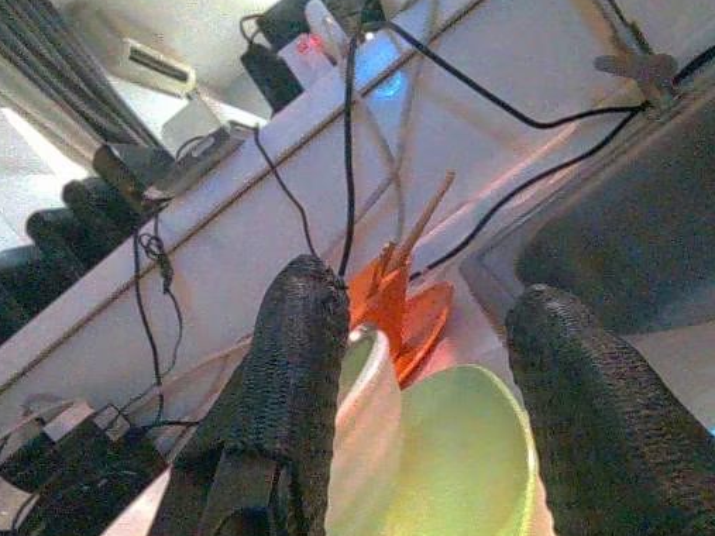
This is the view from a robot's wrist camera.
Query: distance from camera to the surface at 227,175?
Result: ~61.3 cm
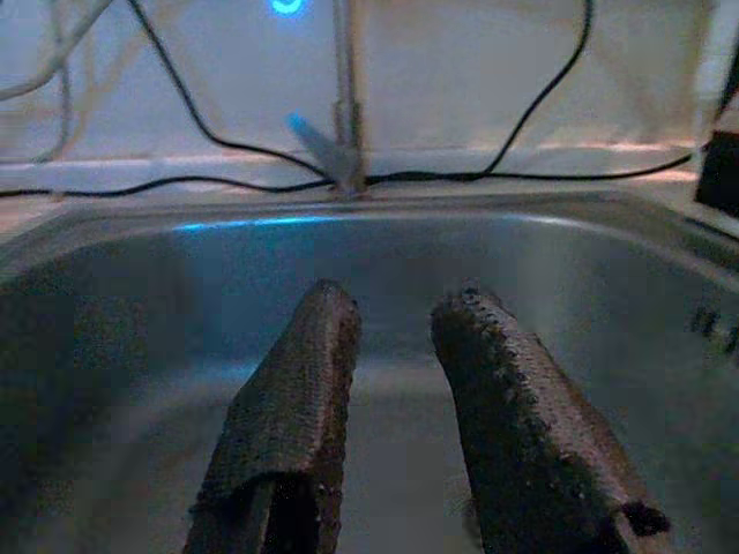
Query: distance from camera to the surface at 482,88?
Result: ~46.2 cm
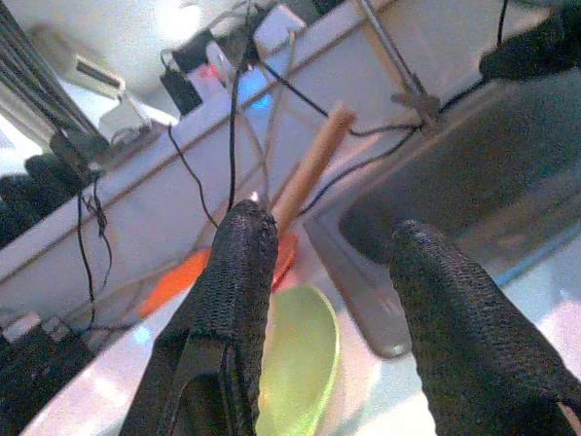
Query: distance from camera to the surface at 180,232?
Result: ~63.8 cm
